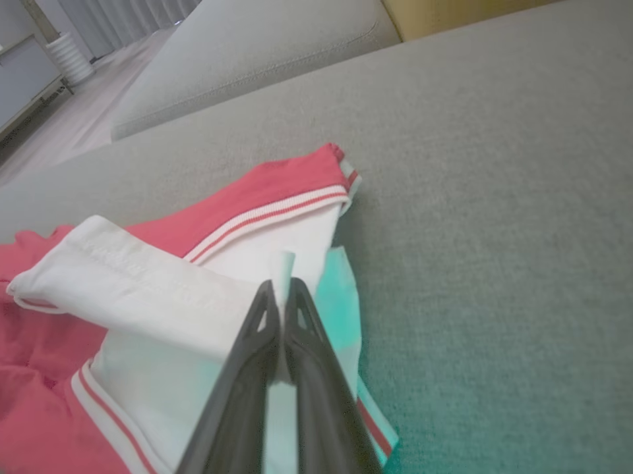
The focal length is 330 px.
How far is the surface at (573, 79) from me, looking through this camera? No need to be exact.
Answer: about 22 cm
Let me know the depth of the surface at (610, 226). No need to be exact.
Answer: about 15 cm
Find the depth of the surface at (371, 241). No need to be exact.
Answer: about 17 cm
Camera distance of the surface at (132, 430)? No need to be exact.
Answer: about 13 cm
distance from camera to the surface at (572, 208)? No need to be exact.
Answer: about 16 cm
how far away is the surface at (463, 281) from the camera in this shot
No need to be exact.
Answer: about 15 cm
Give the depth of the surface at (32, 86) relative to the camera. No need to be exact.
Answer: about 223 cm
